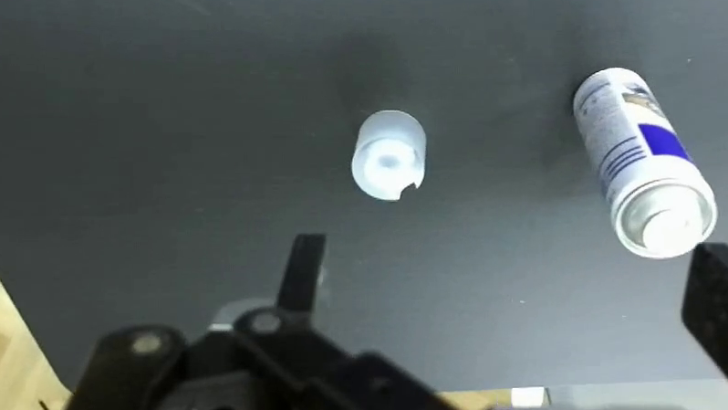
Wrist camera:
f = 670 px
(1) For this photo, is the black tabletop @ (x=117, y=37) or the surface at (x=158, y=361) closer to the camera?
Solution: surface at (x=158, y=361)
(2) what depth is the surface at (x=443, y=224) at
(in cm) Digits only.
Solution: 63.3
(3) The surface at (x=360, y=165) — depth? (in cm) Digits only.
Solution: 54.6
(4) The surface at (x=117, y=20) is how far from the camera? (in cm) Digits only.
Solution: 55.2
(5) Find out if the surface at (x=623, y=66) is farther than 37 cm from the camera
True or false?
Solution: True.
